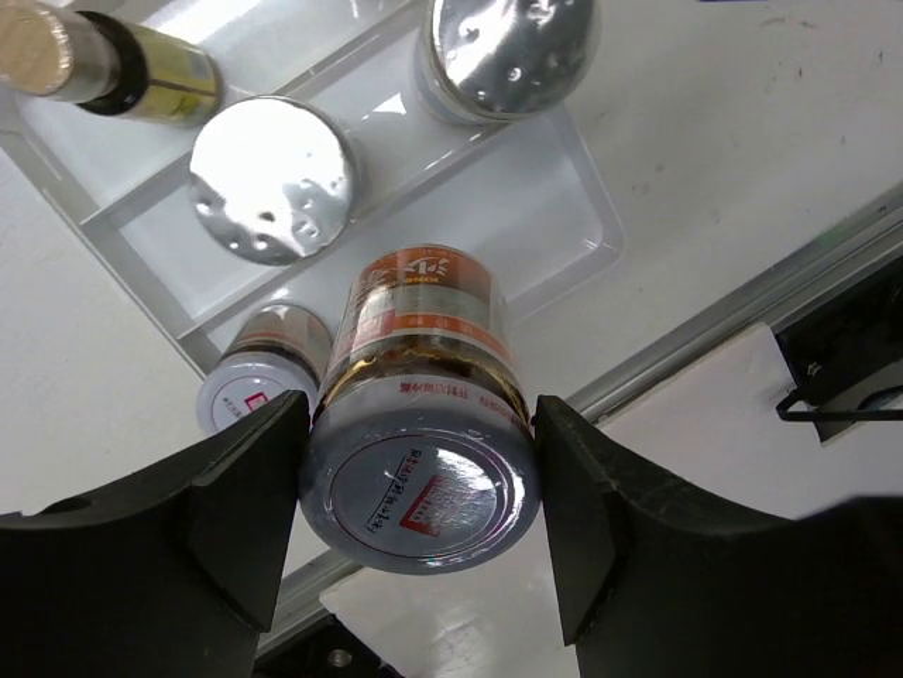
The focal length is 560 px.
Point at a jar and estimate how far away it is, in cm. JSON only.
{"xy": [421, 480], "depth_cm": 12.9}
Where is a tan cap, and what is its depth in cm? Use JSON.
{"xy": [35, 45], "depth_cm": 16.9}
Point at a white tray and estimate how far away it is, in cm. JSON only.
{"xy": [515, 197], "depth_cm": 35.0}
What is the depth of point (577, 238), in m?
0.364
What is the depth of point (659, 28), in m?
0.327
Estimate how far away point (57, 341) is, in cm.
36.4
